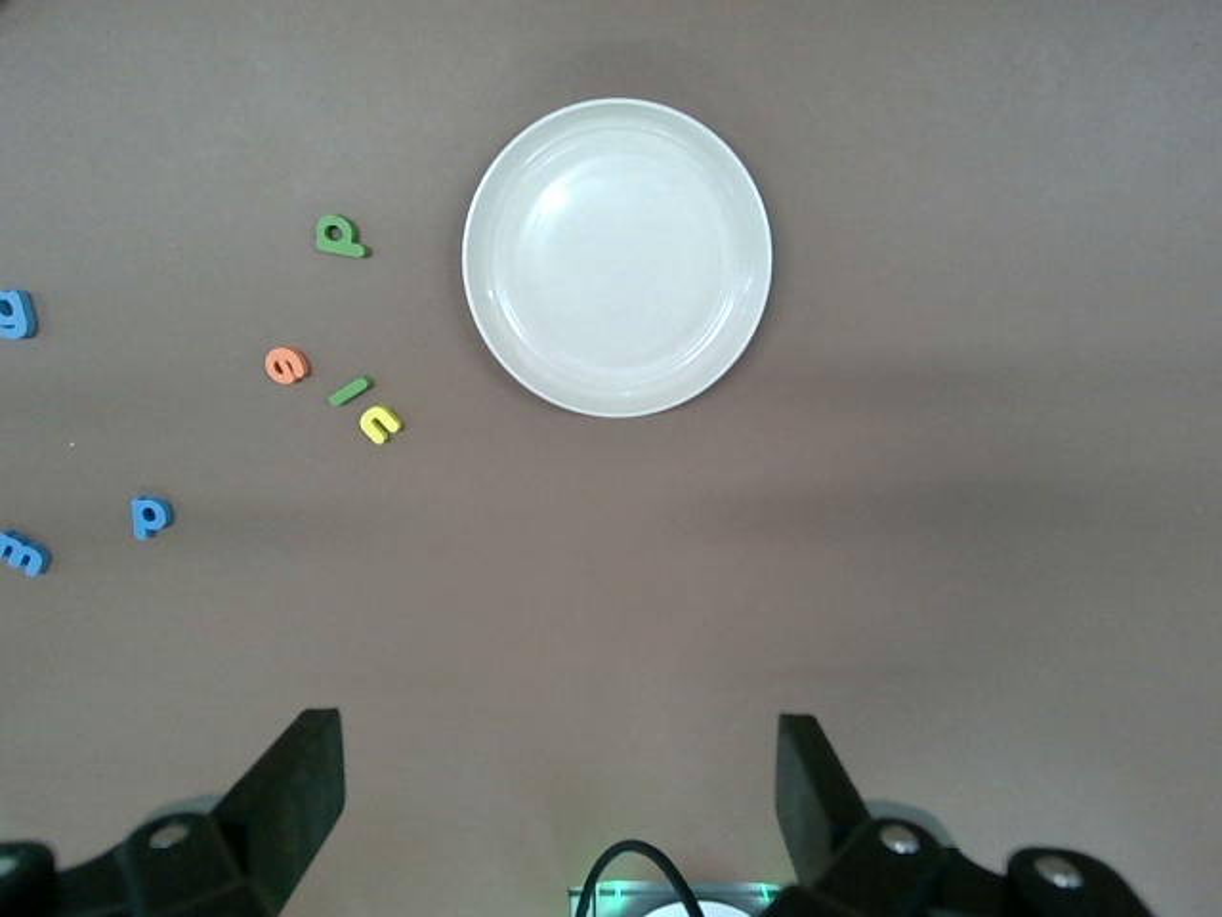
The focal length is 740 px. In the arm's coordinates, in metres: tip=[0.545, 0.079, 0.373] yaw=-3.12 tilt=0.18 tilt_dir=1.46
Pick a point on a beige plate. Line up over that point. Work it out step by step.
Beige plate: pixel (619, 256)
Spot straight below the gripper: (606, 397)
Gap right in the picture ≈ 0.009 m
Gap up in the picture ≈ 0.094 m
Picture right, in the arm's axes = (cos(yaw), sin(yaw)) = (cos(-3.12), sin(-3.12)) = (-1.000, -0.022)
Picture up, in the arm's axes = (-sin(yaw), cos(yaw)) = (0.022, -1.000)
Move = gap right × picture right + gap up × picture up = 0.009 × (-1.000, -0.022) + 0.094 × (0.022, -1.000) = (-0.007, -0.094) m
Goal = tip + move = (0.545, 0.079) + (-0.007, -0.094) = (0.538, -0.015) m
Distance to move = √((-0.007)² + (-0.094)²) = 0.094 m
Lined up already (within 0.02 m)? 0.094 ≥ 0.02, so no
